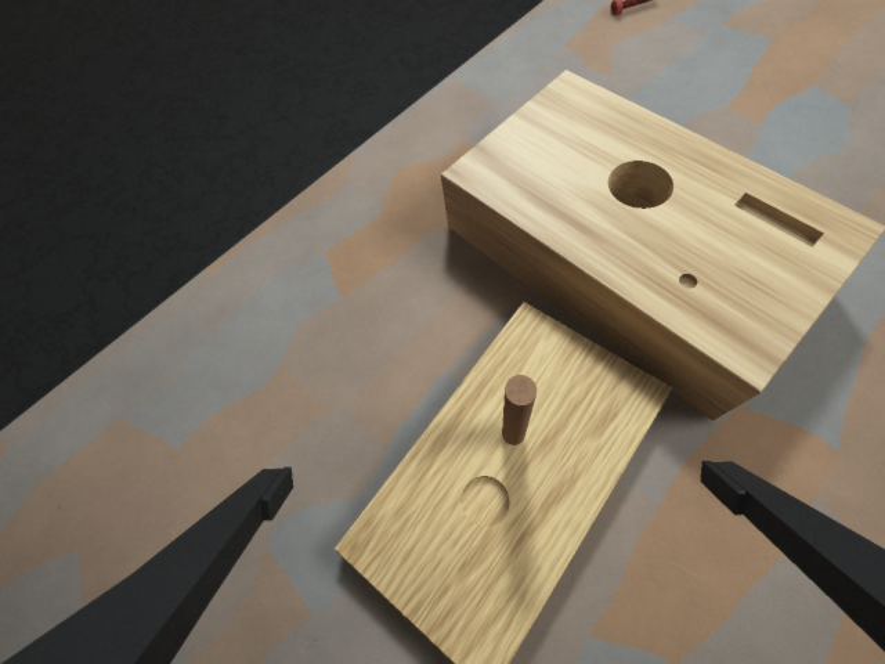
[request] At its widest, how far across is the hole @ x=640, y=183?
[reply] roughly 0.034 metres
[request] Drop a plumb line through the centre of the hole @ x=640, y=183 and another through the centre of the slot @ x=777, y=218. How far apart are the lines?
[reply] roughly 0.068 metres
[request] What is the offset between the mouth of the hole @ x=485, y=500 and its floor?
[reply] roughly 0.003 metres
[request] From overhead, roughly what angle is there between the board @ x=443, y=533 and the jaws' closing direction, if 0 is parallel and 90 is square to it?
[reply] roughly 52 deg
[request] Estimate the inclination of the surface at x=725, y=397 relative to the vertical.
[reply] roughly 0 deg
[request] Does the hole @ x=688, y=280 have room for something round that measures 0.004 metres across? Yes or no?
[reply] yes
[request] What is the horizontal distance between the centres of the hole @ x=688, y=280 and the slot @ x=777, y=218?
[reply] roughly 0.060 metres
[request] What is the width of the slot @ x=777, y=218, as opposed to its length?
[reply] roughly 0.011 metres
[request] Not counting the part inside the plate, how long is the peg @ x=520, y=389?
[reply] roughly 0.070 metres
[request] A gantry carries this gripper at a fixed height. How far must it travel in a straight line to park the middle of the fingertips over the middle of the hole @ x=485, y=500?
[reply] roughly 0.005 metres
